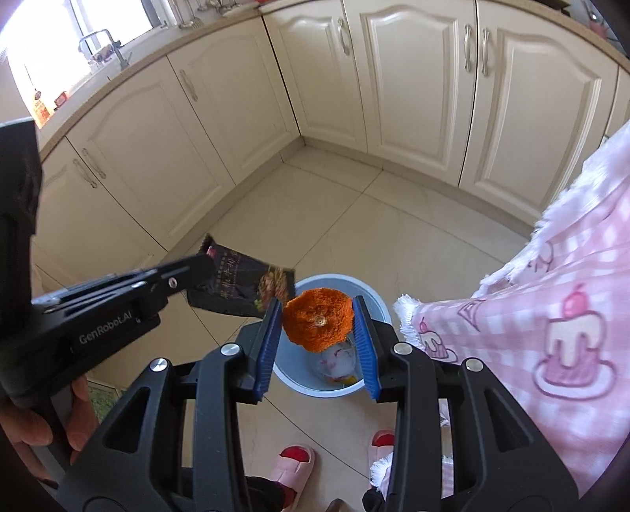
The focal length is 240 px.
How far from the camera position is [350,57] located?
651 mm

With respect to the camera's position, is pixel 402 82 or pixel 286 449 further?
pixel 402 82

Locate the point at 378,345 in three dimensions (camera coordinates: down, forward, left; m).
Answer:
(0.036, 0.077, -0.021)

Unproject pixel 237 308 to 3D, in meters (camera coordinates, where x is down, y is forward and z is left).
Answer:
(0.045, 0.157, 0.054)

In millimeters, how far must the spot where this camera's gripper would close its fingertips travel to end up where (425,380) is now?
79

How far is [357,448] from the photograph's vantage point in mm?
463

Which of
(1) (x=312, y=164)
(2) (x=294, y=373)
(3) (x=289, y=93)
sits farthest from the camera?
(1) (x=312, y=164)

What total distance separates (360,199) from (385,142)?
25.3 centimetres

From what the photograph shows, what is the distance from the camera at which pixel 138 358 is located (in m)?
0.735

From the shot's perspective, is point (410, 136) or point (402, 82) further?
point (410, 136)

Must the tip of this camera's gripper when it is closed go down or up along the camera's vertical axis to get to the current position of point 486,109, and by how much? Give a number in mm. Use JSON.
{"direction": "up", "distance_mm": 412}

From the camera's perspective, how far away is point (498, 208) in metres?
0.701

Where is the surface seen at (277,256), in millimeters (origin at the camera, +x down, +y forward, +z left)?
(49, 884, 143)

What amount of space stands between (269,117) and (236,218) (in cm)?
49.4

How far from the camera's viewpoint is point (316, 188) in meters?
1.049

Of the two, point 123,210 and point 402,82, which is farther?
point 123,210

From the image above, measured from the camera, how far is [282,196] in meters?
1.070

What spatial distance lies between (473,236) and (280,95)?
1.012 metres

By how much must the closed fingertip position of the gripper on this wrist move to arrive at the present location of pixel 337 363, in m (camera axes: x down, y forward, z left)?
(0.281, 0.452, -0.053)

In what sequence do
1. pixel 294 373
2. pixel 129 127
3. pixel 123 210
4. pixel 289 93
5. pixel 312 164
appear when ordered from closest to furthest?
pixel 294 373
pixel 129 127
pixel 123 210
pixel 289 93
pixel 312 164

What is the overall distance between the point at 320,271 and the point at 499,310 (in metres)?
0.708

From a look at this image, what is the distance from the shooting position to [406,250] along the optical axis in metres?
0.783

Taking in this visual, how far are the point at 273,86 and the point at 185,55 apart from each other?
0.449 m

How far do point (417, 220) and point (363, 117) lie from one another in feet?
1.470

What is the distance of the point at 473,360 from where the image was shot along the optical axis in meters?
0.060

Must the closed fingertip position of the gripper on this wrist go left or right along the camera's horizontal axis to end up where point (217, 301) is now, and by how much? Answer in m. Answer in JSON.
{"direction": "left", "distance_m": 0.070}

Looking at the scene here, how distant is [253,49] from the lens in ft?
2.432
